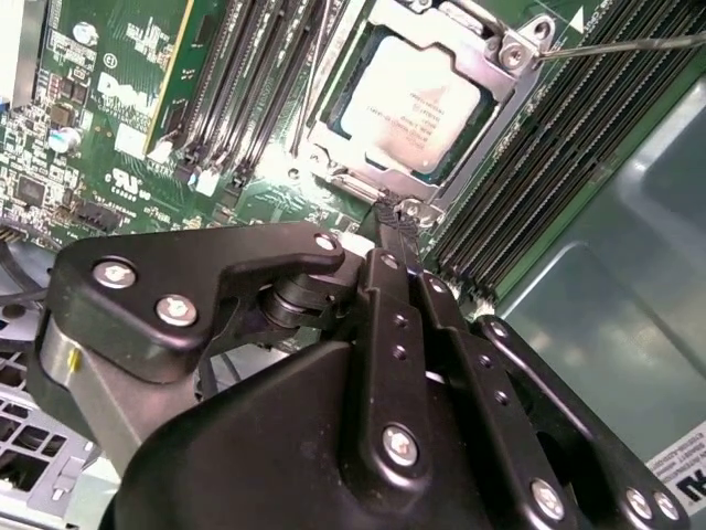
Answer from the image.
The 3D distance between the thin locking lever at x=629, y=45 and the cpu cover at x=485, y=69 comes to 5cm.
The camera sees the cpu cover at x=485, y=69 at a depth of 16cm.
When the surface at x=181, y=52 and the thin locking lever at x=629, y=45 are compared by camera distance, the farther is the surface at x=181, y=52.
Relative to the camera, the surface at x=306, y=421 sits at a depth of 7cm.
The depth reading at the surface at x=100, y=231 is 21cm.
